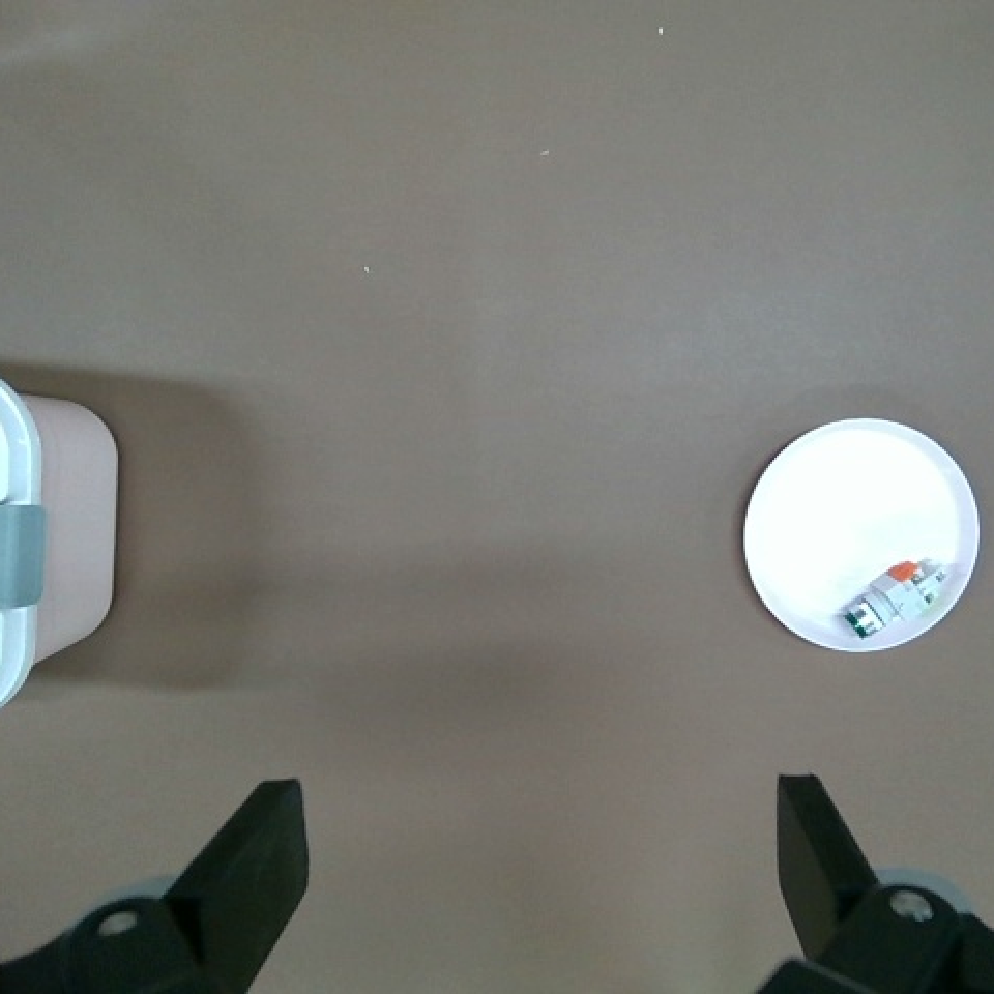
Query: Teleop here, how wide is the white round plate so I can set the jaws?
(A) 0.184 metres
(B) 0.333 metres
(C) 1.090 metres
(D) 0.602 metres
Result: A
